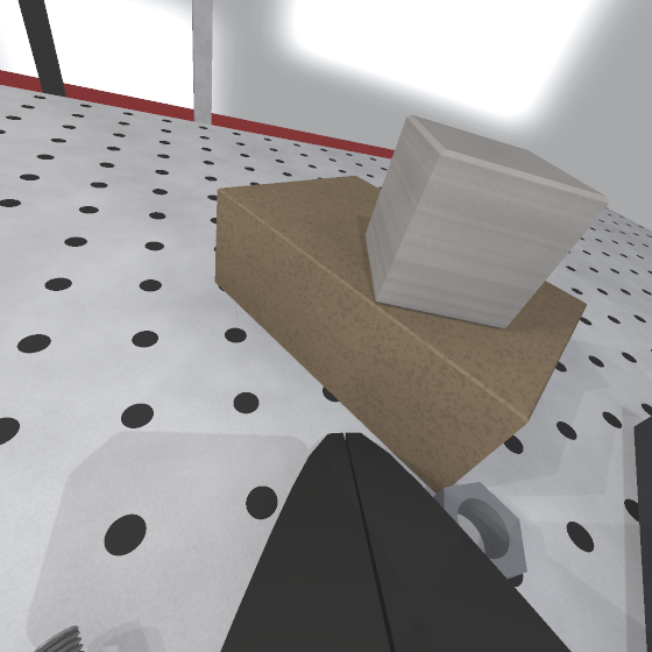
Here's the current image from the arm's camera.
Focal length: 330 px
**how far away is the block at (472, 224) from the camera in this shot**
8.9 centimeters.

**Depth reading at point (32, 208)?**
18.6 centimeters.

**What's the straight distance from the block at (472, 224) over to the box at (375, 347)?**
4.9 centimeters.

